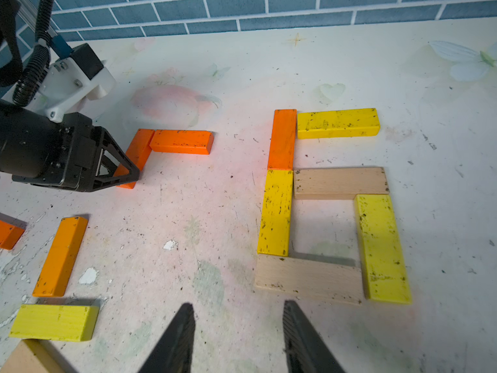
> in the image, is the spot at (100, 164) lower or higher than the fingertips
In the image, the spot at (100, 164) appears higher than the fingertips.
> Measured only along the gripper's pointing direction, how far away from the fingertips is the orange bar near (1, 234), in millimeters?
Roughly 172 mm.
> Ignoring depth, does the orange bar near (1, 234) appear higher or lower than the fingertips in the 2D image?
The orange bar near (1, 234) is higher in the 2D image.
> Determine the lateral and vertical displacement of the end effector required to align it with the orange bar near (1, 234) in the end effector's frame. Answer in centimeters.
Move the gripper 31.5 cm to the left and 9.9 cm down.
